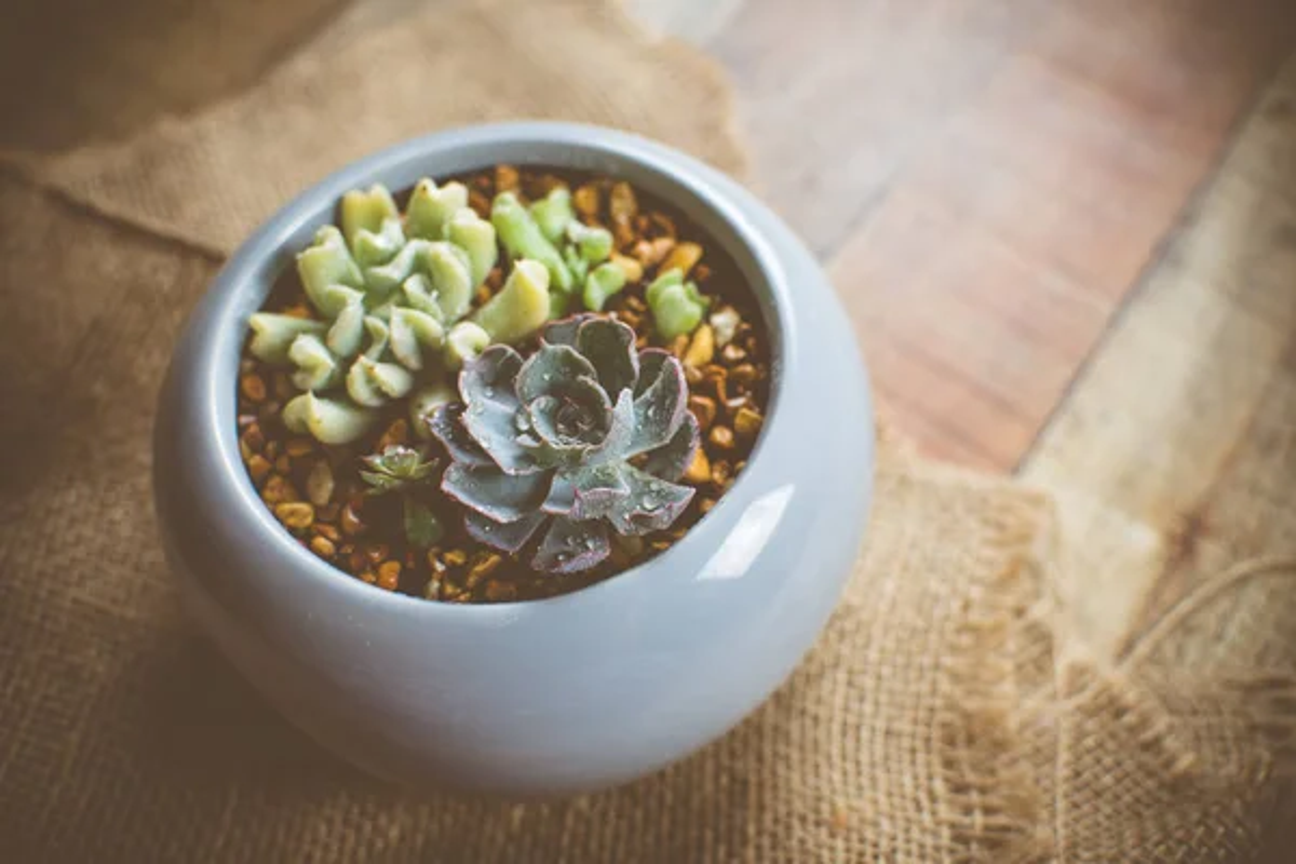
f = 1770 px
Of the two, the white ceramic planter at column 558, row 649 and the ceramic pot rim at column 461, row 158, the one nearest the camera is the white ceramic planter.
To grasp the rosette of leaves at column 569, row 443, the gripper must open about 5.0 cm.
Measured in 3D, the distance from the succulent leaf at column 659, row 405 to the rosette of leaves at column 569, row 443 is 2.0 cm.
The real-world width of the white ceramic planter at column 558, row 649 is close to 13.5 cm.
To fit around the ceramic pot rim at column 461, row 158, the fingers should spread 12.2 cm.
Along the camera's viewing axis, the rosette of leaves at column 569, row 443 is 33.5 cm out.
